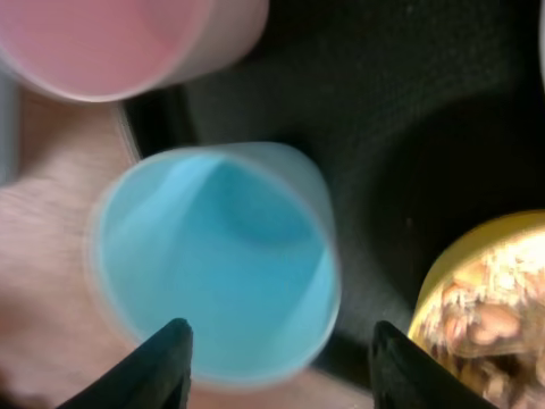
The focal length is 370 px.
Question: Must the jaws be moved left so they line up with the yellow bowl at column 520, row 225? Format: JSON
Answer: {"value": false}

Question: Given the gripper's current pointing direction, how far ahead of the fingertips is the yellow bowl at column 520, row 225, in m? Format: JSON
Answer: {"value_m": 0.048}

